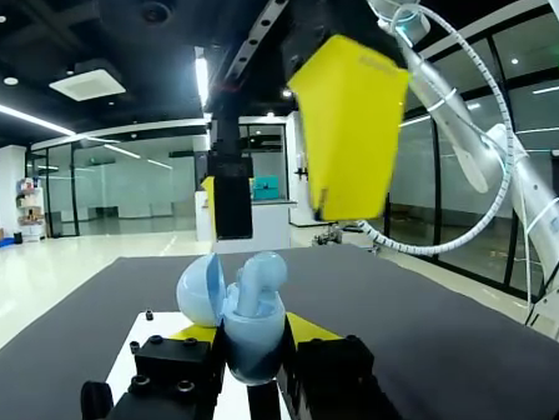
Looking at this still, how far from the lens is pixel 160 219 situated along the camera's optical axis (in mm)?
4421

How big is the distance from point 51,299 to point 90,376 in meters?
2.332

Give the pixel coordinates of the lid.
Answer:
(199, 288)

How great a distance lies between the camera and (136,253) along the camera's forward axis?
10.374ft

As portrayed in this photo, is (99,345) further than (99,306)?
No

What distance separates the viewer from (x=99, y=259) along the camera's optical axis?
2810 millimetres

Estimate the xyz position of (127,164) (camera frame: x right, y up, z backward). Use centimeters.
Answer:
(-285.7, 88.7, -434.6)

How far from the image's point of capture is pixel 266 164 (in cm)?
440.6

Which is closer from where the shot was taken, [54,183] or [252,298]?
[252,298]

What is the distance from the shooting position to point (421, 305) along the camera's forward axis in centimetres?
32.8

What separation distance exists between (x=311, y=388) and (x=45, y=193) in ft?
21.236

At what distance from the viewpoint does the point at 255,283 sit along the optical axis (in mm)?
88

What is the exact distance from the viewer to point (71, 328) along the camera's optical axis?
249 mm

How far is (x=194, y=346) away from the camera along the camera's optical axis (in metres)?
0.073

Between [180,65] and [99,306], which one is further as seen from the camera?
[180,65]

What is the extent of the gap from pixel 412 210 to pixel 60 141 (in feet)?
21.457

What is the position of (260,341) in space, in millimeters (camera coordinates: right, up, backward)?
(-6, -47, -86)

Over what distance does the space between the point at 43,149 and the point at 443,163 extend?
23.867 ft
